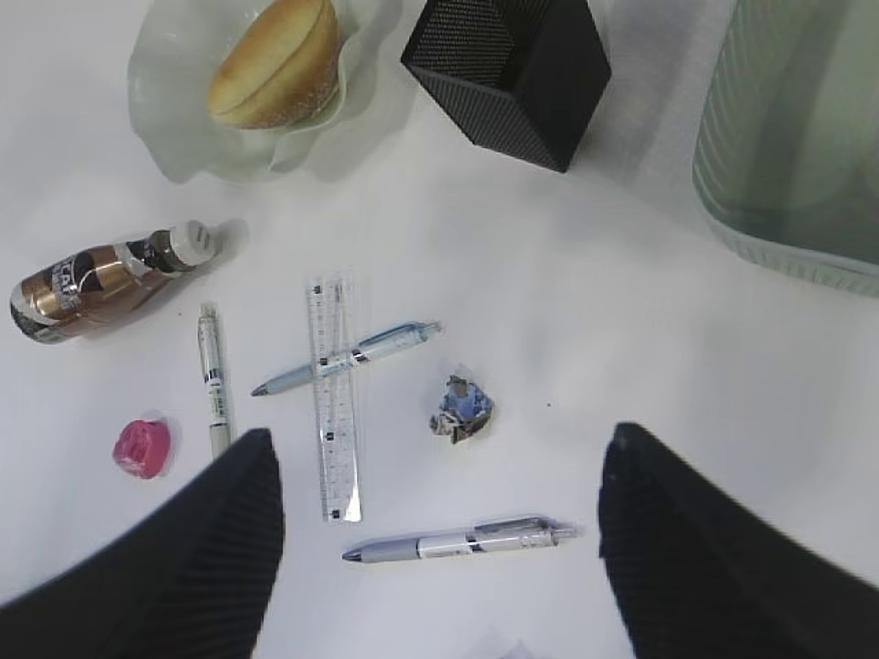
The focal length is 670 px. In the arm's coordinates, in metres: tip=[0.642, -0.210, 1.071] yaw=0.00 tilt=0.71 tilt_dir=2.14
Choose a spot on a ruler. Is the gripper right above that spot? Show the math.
Ruler: at (327, 291)
Spot straight below the gripper: (638, 417)
Gap right in the picture ≈ -0.212 m
Gap up in the picture ≈ 0.089 m
Picture right, in the arm's axes = (cos(yaw), sin(yaw)) = (cos(0.00), sin(0.00)) = (1.000, 0.000)
Picture up, in the arm's axes = (-sin(yaw), cos(yaw)) = (0.000, 1.000)
Move = gap right · picture right + gap up · picture up = -0.212 · (1.000, 0.000) + 0.089 · (0.000, 1.000) = (-0.212, 0.089) m
Target = tip + move = (0.642, -0.210) + (-0.212, 0.089) = (0.430, -0.121) m
Distance to move = √((-0.212)² + 0.089²) = 0.230 m
Lined up (within 0.02 m)? 0.230 ≥ 0.02, so no
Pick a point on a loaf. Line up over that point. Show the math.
Loaf: at (276, 81)
Spot straight below the gripper: (638, 417)
Gap right in the picture ≈ -0.229 m
Gap up in the picture ≈ 0.233 m
Picture right, in the arm's axes = (cos(yaw), sin(yaw)) = (cos(0.00), sin(0.00)) = (1.000, 0.000)
Picture up, in the arm's axes = (-sin(yaw), cos(yaw)) = (0.000, 1.000)
Move = gap right · picture right + gap up · picture up = -0.229 · (1.000, 0.000) + 0.233 · (0.000, 1.000) = (-0.229, 0.233) m
Target = tip + move = (0.642, -0.210) + (-0.229, 0.233) = (0.413, 0.023) m
Distance to move = √((-0.229)² + 0.233²) = 0.327 m
Lined up to begin with (within 0.02 m)? 0.327 ≥ 0.02, so no
